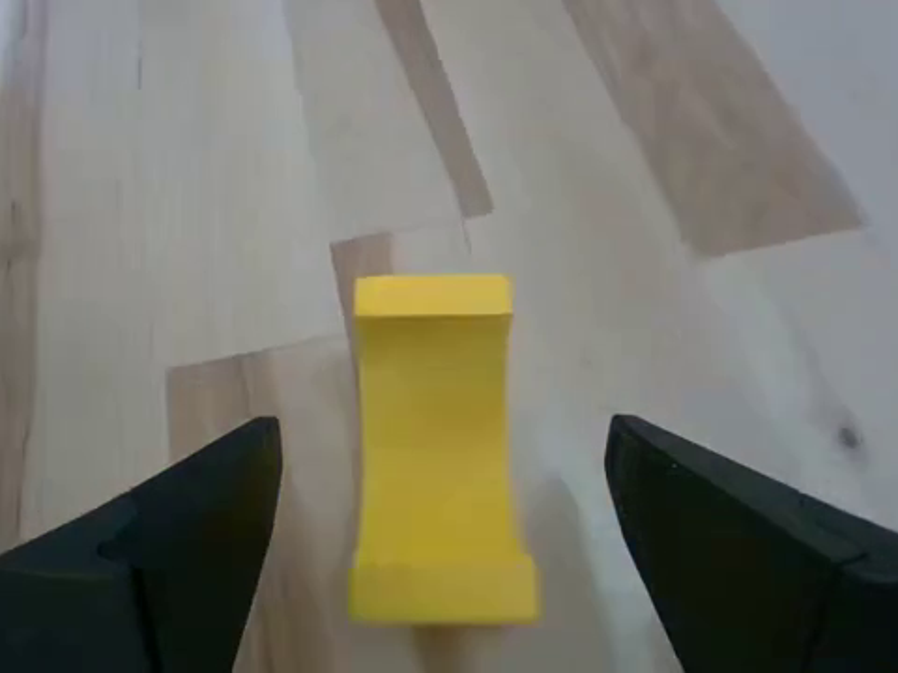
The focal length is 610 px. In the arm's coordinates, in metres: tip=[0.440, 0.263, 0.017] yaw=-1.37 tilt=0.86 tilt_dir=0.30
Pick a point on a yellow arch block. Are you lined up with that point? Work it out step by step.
Yellow arch block: at (453, 580)
Where the gripper would land if lowered vertically: (448, 460)
Offset right in the picture ≈ 0.000 m
Offset up in the picture ≈ -0.024 m
Picture right, in the arm's axes = (cos(yaw), sin(yaw)) = (cos(-1.37), sin(-1.37)) = (0.199, -0.980)
Picture up, in the arm's axes = (-sin(yaw), cos(yaw)) = (0.980, 0.199)
Move = offset right × picture right + offset up × picture up = 0.000 × (0.199, -0.980) + (-0.024) × (0.980, 0.199) = (-0.024, -0.005) m
Target = tip + move = (0.440, 0.263) + (-0.024, -0.005) = (0.416, 0.258) m
Length of the move = √((-0.024)² + (-0.005)²) = 0.025 m
Lined up (within 0.02 m)? 0.025 ≥ 0.02, so no
